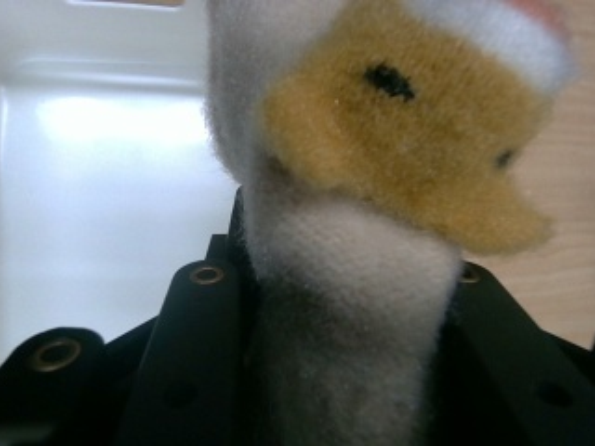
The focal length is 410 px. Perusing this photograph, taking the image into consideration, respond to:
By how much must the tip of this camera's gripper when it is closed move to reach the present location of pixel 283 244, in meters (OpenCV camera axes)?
(-0.003, 0.008, -0.038)

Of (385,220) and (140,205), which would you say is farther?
(140,205)

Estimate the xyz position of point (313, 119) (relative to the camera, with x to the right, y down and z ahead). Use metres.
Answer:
(0.002, -0.016, 0.064)

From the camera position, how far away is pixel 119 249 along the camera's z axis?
0.896ft

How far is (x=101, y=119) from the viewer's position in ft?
0.918

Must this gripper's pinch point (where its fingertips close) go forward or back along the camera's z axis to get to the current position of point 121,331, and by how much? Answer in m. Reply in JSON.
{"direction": "forward", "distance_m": 0.158}

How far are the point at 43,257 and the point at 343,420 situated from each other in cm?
25.9

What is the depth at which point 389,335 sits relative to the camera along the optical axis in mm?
68

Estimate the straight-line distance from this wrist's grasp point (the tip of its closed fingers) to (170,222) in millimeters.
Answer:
199

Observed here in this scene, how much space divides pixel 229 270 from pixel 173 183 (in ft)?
0.735

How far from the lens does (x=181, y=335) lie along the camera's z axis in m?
0.063

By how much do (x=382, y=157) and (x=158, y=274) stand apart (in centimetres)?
24.5

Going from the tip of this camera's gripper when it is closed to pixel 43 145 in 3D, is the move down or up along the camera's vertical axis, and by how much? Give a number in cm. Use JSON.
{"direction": "up", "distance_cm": 4.8}

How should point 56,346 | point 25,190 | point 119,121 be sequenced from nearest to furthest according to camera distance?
point 56,346
point 25,190
point 119,121

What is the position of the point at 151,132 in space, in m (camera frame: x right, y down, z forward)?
(-0.106, -0.065, 0.289)

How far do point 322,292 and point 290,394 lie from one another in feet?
0.067

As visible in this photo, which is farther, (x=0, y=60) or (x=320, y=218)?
(x=0, y=60)

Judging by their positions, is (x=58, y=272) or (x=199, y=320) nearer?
(x=199, y=320)

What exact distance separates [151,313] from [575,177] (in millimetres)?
409

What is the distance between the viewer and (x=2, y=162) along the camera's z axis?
0.258 metres

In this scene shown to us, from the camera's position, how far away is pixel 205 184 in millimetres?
295

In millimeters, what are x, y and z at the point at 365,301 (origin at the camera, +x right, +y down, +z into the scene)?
(11, 13, 67)

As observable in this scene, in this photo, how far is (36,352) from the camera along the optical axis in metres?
0.061

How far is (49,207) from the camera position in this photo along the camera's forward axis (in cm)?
26.4

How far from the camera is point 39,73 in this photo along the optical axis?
271mm

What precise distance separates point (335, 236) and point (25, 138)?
28.1cm

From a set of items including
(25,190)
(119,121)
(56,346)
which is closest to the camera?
(56,346)
